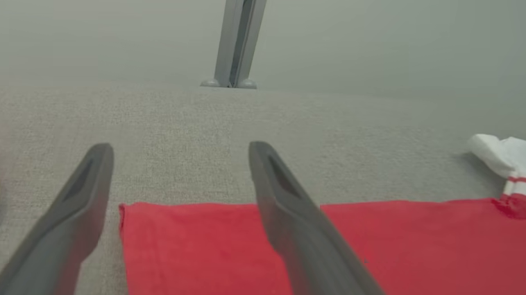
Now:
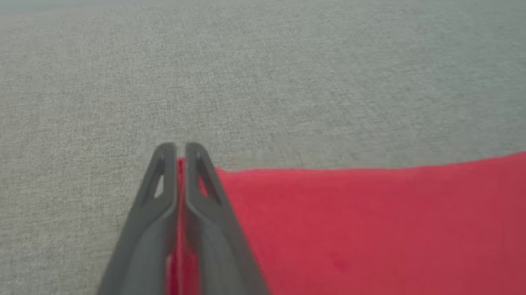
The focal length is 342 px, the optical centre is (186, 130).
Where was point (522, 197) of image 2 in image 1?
[390, 226]
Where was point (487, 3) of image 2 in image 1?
[402, 114]
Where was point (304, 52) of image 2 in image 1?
[256, 126]
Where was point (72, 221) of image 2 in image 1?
hidden
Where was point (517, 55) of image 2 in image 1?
[413, 146]
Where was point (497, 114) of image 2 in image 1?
[387, 179]
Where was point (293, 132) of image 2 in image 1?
[236, 170]
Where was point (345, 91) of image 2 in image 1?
[279, 152]
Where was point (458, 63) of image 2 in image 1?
[366, 146]
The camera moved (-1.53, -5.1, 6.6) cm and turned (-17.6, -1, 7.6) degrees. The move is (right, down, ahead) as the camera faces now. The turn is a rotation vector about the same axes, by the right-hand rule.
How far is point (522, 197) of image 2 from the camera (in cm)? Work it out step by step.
Same point in image 1: (390, 226)
Lens distortion: too large to triangulate
Depth by eye ≈ 14.0 cm
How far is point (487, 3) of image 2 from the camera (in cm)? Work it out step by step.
Same point in image 1: (402, 114)
Lens distortion: too large to triangulate
Depth by eye ≈ 25.5 cm
